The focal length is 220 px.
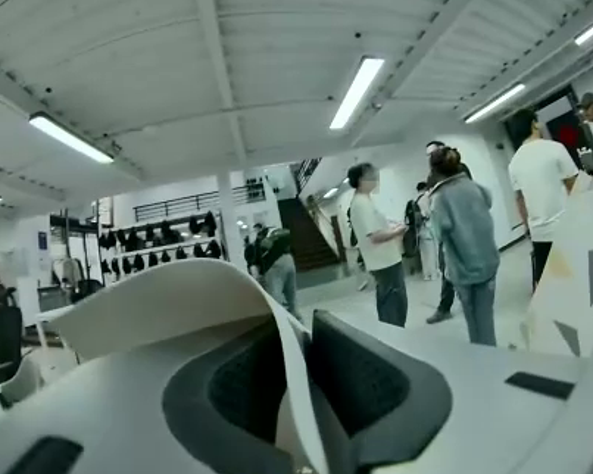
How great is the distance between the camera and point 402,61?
1.903 m

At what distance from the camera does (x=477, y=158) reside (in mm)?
3273

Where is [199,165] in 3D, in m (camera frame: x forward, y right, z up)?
(3.651, -1.744, 1.234)

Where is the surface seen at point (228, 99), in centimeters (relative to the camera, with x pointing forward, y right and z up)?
(196.7, -71.2, 139.5)

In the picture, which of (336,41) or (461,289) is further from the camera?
(336,41)

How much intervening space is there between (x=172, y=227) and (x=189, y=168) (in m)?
1.177

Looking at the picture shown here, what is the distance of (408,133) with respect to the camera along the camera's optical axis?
366.9 centimetres

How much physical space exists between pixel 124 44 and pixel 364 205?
2374mm

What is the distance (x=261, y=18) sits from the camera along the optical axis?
3.991 feet

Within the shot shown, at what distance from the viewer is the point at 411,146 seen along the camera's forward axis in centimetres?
370.5

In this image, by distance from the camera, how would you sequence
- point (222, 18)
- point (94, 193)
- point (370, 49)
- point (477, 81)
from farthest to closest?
point (94, 193) > point (477, 81) > point (370, 49) > point (222, 18)

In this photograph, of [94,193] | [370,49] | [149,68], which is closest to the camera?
[149,68]

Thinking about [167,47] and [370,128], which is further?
[370,128]

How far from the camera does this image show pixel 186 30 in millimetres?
1163

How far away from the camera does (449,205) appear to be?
3.759 ft

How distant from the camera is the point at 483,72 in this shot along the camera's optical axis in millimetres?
2098

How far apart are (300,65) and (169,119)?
1.683 m

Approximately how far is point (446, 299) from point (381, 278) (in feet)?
3.148

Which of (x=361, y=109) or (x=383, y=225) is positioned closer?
(x=383, y=225)

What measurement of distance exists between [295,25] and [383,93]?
1.631 m

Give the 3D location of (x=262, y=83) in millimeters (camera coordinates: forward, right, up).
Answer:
(2030, -377, 1640)

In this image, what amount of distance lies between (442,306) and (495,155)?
11.502 feet

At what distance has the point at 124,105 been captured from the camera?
1773mm
